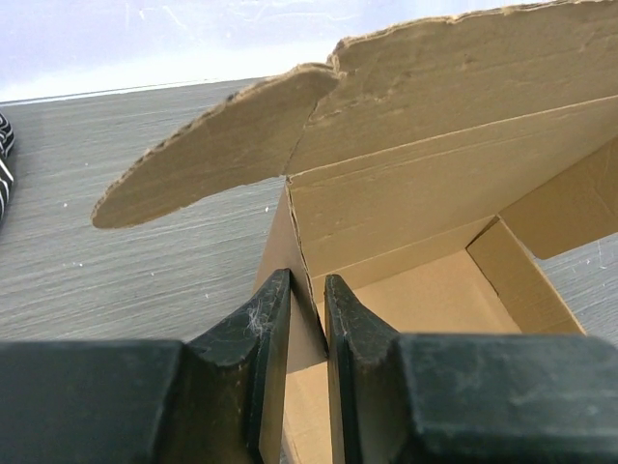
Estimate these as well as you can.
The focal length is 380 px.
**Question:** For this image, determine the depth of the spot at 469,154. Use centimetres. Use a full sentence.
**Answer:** Seen from the camera, the spot at 469,154 lies at a depth of 17.9 cm.

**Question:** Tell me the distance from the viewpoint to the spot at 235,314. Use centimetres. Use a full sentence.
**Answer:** The camera's distance to the spot at 235,314 comes out to 10.0 cm.

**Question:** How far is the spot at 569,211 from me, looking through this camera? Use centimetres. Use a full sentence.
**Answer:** The spot at 569,211 has a depth from the camera of 28.6 cm.

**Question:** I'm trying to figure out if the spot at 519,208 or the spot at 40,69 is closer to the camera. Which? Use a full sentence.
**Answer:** Weighing the spot at 519,208 against the spot at 40,69 for camera distance, the nearer is the spot at 519,208.

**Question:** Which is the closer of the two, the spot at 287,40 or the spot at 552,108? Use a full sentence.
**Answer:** In this photo, of the spot at 287,40 and the spot at 552,108, the one closer to the camera is the spot at 552,108.

